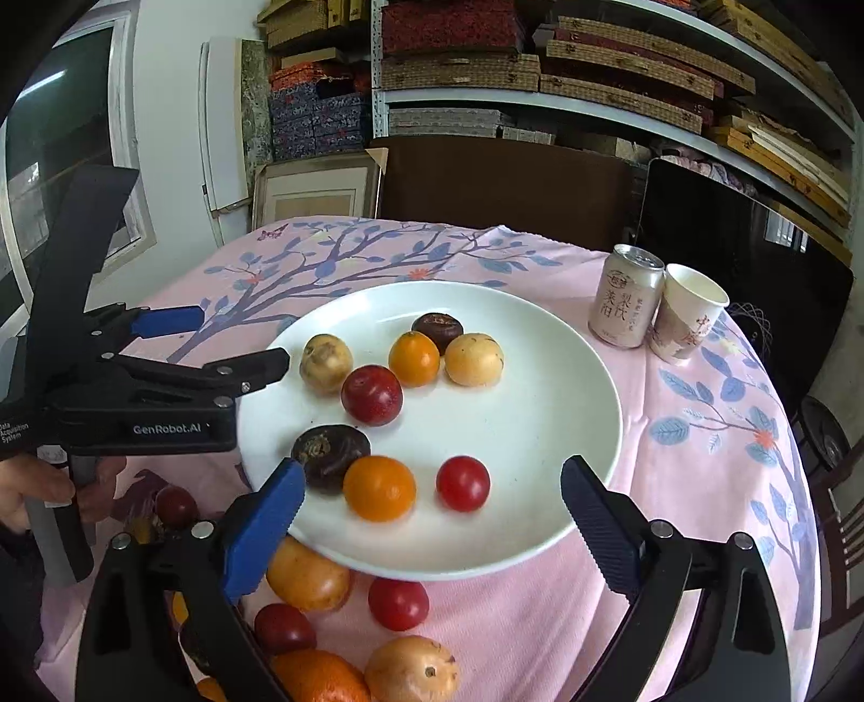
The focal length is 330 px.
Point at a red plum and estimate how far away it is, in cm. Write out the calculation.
Location: (371, 394)
Edge pixels: (340, 395), (403, 395)
Span in pixels = 403 − 340 = 63 px
Actual span ≈ 3.9 cm
Depth = focal length × actual span ÷ span in pixels = 330 × 3.9 ÷ 63 = 20.4 cm
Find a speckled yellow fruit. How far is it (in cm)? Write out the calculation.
Location: (326, 363)
Edge pixels: (310, 389), (339, 338)
Span in pixels = √((339 − 310)² + (389 − 338)²) = 59 px
Actual span ≈ 4.2 cm
Depth = focal length × actual span ÷ span in pixels = 330 × 4.2 ÷ 59 = 23.5 cm
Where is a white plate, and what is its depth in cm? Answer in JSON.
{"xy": [540, 432], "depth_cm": 21.6}
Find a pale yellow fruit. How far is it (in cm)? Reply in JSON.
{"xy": [474, 359], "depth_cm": 23.4}
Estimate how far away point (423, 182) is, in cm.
101.8
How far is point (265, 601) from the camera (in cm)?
13.3
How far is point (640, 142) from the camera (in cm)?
77.2
